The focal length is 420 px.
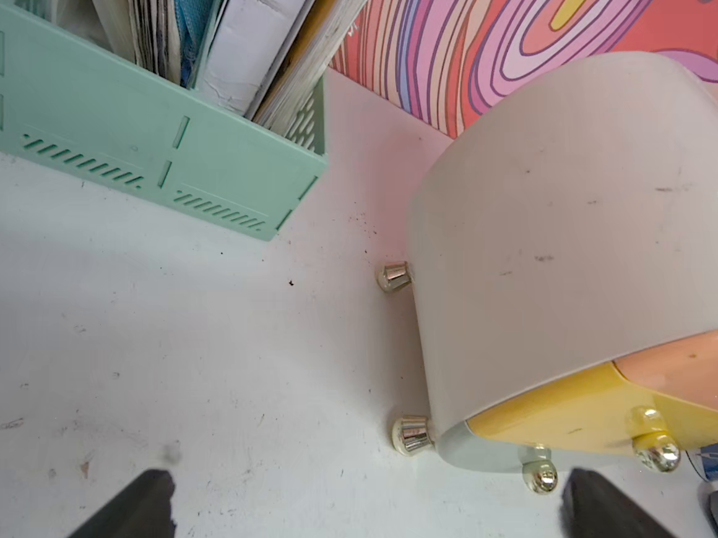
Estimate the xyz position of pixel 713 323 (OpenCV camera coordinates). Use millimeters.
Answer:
(130, 19, 150)

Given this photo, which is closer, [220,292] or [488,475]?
[220,292]

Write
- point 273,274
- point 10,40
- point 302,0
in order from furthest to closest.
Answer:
point 273,274 > point 302,0 > point 10,40

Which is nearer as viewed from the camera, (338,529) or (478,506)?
(338,529)

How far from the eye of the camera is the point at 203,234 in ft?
0.947

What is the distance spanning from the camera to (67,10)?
23.7 cm

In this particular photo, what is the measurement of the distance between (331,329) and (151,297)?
0.125 m

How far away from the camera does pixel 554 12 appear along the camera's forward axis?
518 millimetres

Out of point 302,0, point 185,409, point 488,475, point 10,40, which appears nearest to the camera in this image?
point 10,40

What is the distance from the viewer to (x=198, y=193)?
27.2 cm

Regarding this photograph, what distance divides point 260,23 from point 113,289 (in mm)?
177

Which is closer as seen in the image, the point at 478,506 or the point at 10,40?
the point at 10,40

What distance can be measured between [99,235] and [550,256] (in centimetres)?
24.8

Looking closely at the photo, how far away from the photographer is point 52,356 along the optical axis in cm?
20.8

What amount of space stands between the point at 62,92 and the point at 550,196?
246 millimetres

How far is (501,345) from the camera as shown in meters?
0.197

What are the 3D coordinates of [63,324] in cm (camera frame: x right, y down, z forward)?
(-15.1, 2.7, 21.6)

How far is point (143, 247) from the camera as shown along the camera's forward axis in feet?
0.849

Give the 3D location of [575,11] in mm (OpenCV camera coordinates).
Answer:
(278, -310, 521)

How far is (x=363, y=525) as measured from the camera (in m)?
0.260

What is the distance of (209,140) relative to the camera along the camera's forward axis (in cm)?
23.8

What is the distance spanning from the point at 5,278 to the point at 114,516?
0.189 meters

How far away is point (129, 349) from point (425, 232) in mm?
182
